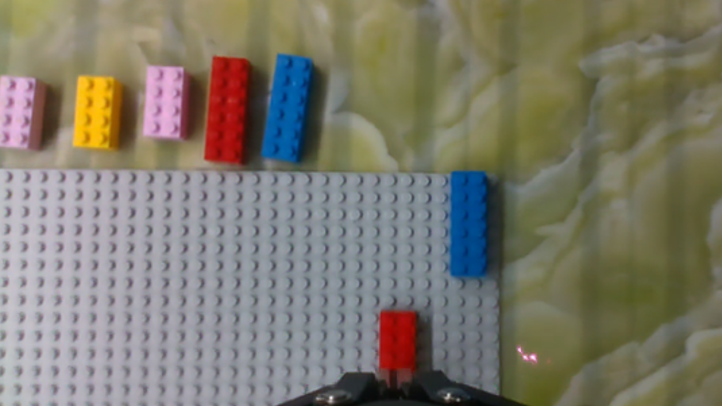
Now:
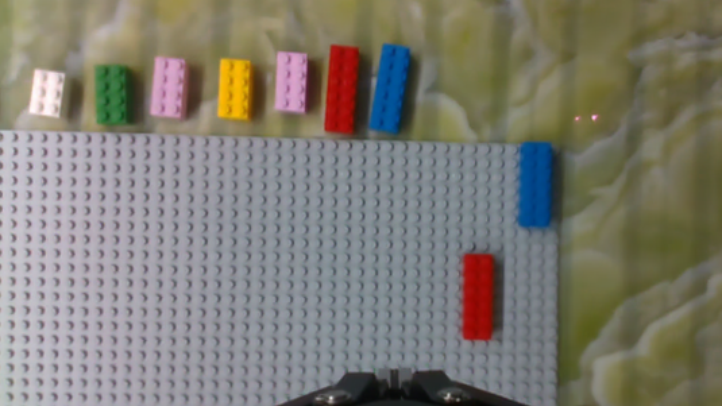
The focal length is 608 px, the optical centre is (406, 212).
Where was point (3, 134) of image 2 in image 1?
out of view
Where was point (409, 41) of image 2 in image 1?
[313, 51]
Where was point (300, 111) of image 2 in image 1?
[175, 137]
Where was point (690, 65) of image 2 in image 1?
[657, 74]
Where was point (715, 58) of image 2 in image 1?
[688, 65]
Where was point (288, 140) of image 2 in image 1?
[161, 173]
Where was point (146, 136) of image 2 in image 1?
out of view
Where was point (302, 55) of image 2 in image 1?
[178, 70]
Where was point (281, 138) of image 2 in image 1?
[153, 170]
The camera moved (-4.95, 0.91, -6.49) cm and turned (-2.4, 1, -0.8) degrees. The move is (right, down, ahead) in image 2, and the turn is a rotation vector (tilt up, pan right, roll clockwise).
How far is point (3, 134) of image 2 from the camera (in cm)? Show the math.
In image 1: out of view, so can't triangulate
Depth by eye ≈ 33.6 cm
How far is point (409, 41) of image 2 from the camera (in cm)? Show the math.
In image 1: (313, 51)
Lens distortion: small
Without the rotation = (313, 51) rotated by (2.4, -1, 0.8) degrees = (303, 22)
Shift in x = 303 − 409 = -106 px
Pixels from centre = 303 − 406 = -103 px
Depth = (focal length × move right − pixels from centre × move ahead) ÷ shift = (608 × (-4.95) − (-103) × (-6.49)) ÷ (-106) = (-3009.6 − 668.47) ÷ (-106) = -3678.07 ÷ (-106) = 34.7 cm
